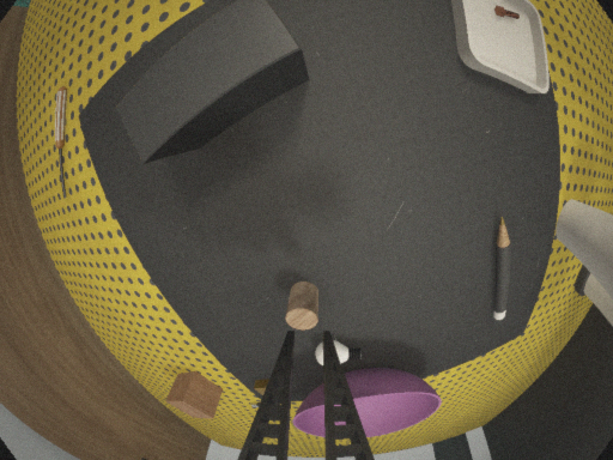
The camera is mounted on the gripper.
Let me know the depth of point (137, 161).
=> It's about 6.0in away.
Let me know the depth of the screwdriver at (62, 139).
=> It's about 5.3in away.
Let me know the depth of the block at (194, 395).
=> It's about 9.9in away.
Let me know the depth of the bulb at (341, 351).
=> It's about 7.9in away.
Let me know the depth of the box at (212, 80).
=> It's about 2.9in away.
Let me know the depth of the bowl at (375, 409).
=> It's about 10.5in away.
